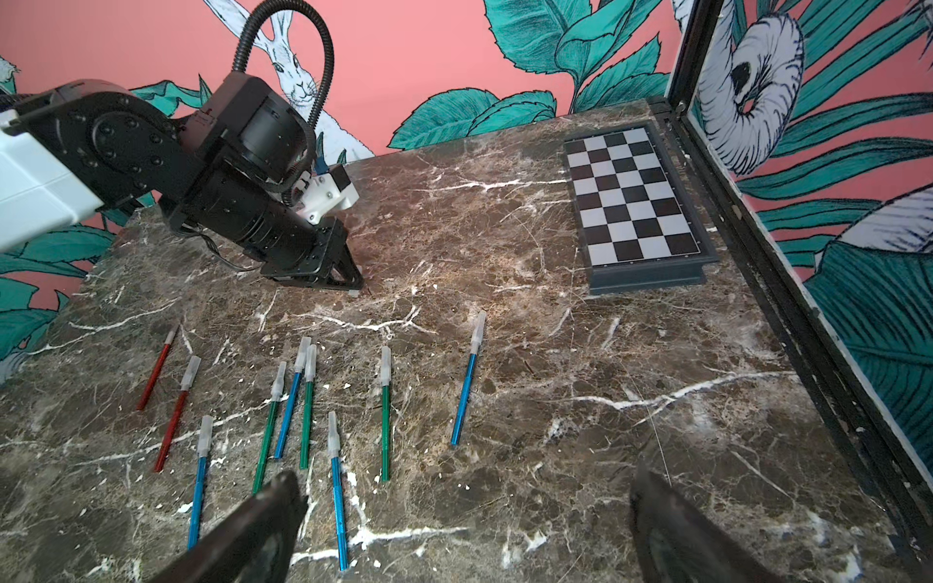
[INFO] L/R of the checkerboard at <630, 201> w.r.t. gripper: right
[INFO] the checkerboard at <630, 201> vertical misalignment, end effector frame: up 0.8 centimeters
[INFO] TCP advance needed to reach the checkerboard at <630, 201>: 35.4 centimeters
